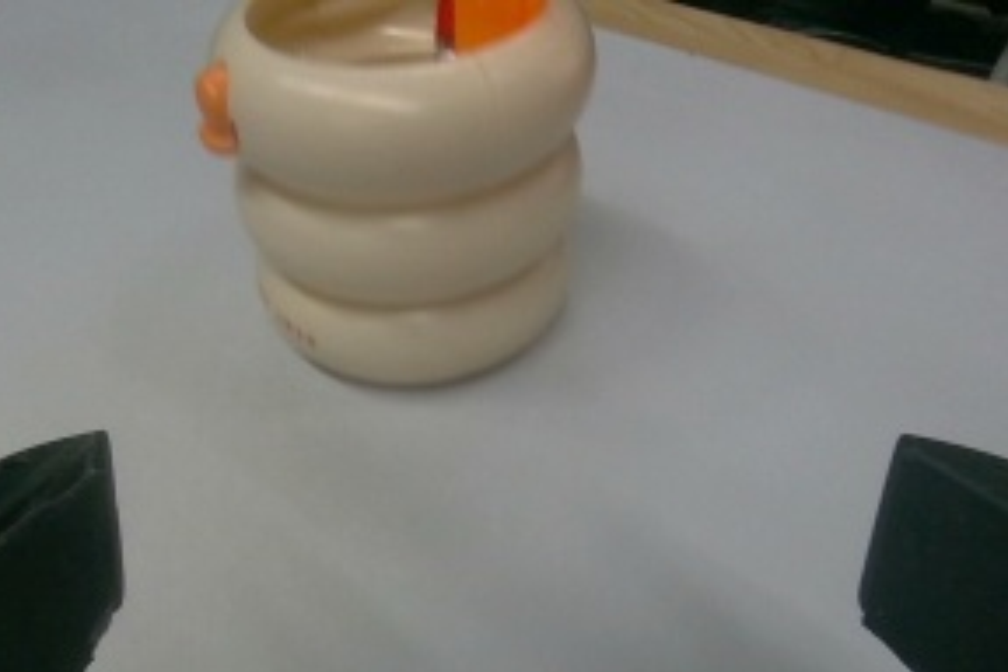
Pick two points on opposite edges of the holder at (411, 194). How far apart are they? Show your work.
Actual size ≈ 9.2 cm
Opposite edges: (239, 194), (579, 194)
Apparent size = 579 - 239 = 340 px
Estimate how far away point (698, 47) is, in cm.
42.0
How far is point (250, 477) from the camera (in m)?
0.219
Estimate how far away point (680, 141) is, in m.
0.321
